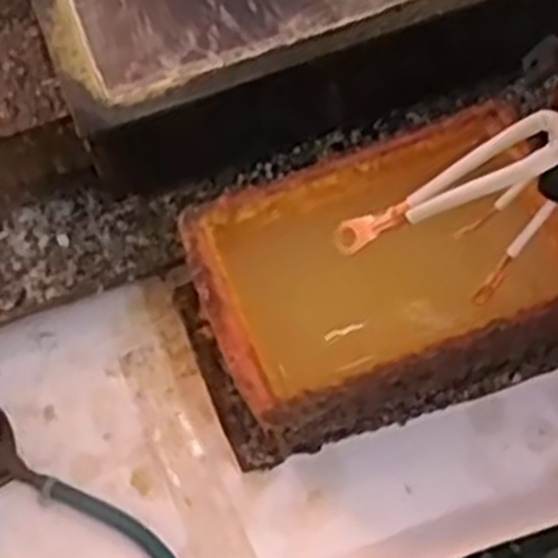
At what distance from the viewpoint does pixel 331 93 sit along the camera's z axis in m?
0.584

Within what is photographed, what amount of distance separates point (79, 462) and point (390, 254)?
0.661 ft

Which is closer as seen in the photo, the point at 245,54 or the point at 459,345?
the point at 459,345

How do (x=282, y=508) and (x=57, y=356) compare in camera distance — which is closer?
(x=282, y=508)

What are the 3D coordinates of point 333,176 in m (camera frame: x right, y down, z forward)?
(0.030, -0.056, 0.544)

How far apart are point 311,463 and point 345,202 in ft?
0.467

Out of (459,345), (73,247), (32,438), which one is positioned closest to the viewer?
(459,345)

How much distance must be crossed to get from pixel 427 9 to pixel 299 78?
84 mm

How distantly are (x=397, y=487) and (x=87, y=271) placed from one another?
22.1 centimetres

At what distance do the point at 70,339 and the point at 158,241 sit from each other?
77 millimetres

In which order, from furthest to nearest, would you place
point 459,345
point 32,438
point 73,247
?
point 73,247 → point 32,438 → point 459,345

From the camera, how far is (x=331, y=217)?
1.803ft

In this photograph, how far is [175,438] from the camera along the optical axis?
539 mm

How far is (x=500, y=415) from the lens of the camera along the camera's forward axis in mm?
534

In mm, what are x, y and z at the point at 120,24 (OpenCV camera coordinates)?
(-93, -150, 583)

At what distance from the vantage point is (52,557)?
50.7cm

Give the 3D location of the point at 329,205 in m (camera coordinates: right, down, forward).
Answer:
(0.028, -0.041, 0.548)

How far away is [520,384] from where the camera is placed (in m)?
0.538

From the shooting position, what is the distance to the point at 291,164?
62.1 cm

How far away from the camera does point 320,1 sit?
58.2cm

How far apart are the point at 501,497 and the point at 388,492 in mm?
57

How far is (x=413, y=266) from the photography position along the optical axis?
0.547 meters

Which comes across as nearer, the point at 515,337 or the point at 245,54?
the point at 515,337
